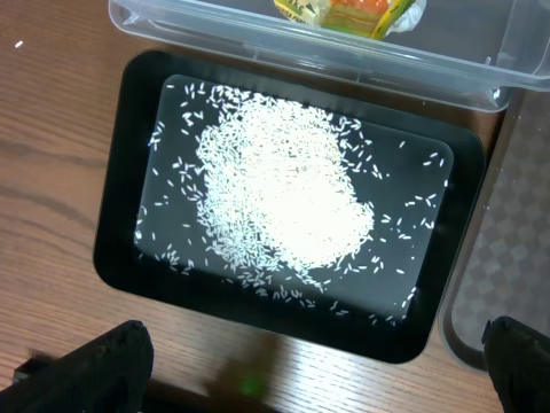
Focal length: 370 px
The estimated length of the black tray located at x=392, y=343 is 0.283 meters.
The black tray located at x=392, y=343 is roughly 0.198 meters across.
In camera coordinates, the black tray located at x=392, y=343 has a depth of 0.311 meters.
